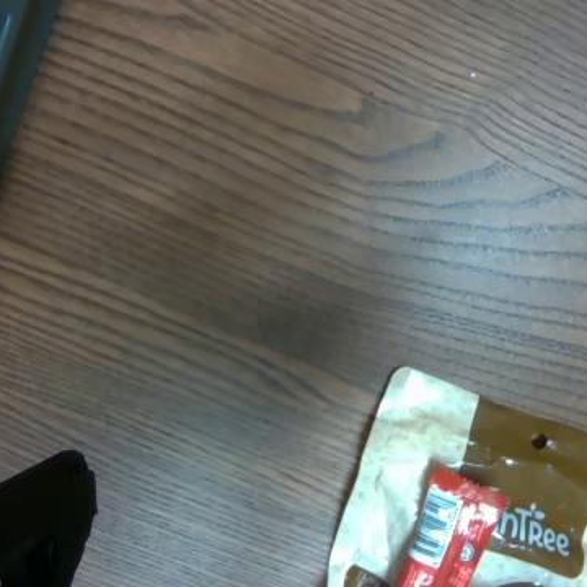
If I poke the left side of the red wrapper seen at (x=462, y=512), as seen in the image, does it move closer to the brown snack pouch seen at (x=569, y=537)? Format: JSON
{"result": "yes"}
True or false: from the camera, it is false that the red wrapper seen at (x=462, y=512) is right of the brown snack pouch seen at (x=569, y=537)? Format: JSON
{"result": "true"}
